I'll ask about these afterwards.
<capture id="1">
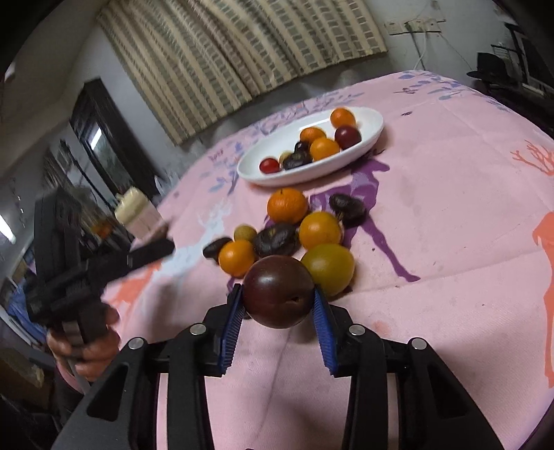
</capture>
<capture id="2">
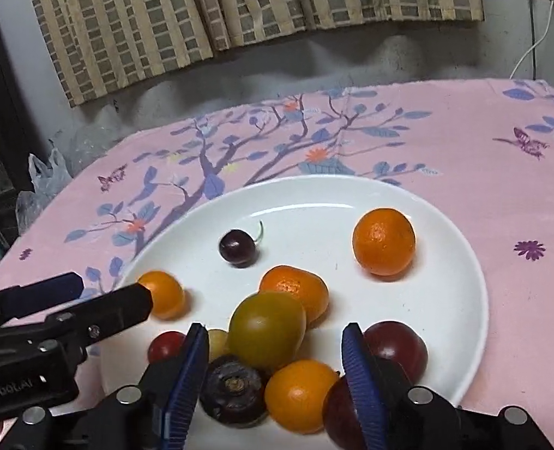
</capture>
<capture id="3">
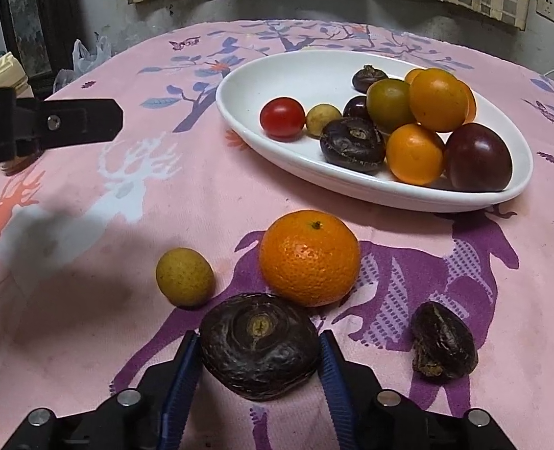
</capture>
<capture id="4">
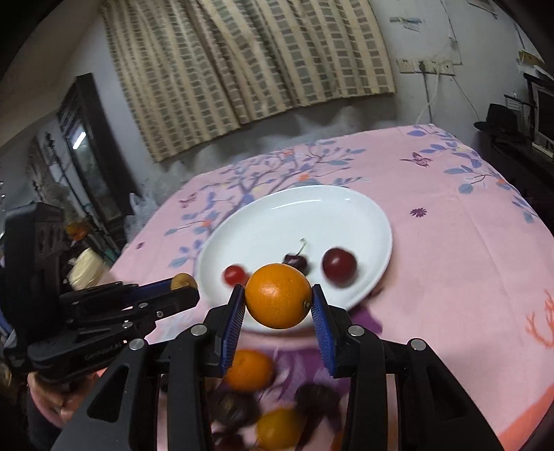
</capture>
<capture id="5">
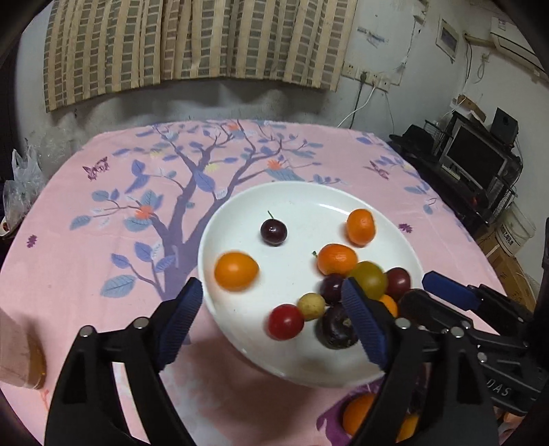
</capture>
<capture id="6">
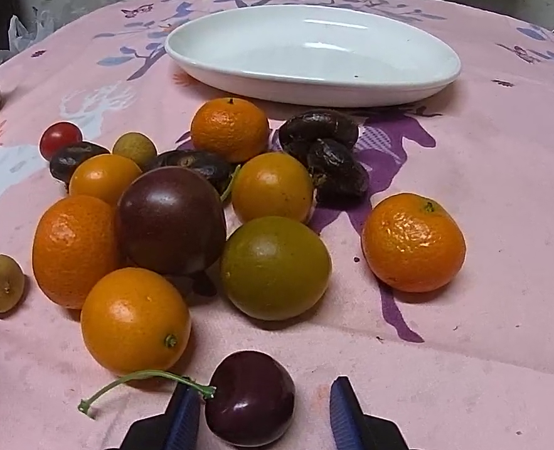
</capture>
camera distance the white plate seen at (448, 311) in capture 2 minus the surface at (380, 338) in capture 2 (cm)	3.1
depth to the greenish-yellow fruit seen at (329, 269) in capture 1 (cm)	13.3
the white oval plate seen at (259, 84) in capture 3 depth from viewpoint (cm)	27.5
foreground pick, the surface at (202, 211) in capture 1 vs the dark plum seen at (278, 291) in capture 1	dark plum seen at (278, 291) in capture 1
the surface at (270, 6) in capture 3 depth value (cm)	94.8
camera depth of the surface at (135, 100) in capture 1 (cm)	108.8
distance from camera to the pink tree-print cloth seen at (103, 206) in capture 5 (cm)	23.9
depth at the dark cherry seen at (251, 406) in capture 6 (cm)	9.8
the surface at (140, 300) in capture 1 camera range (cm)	28.4
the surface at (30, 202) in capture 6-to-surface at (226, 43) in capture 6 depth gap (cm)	15.9
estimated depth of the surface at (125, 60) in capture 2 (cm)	100.1
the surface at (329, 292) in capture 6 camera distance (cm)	15.5
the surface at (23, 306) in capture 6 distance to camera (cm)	15.0
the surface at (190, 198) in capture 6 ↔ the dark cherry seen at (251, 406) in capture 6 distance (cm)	6.8
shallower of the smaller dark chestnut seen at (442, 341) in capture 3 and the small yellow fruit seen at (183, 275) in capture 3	smaller dark chestnut
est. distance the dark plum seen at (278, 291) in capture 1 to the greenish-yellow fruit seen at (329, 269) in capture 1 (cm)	4.4
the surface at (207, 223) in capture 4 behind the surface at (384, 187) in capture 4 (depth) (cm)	10.4
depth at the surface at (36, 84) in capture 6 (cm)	37.2
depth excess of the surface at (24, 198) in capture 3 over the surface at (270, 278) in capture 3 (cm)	8.1
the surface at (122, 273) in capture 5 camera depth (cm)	18.2
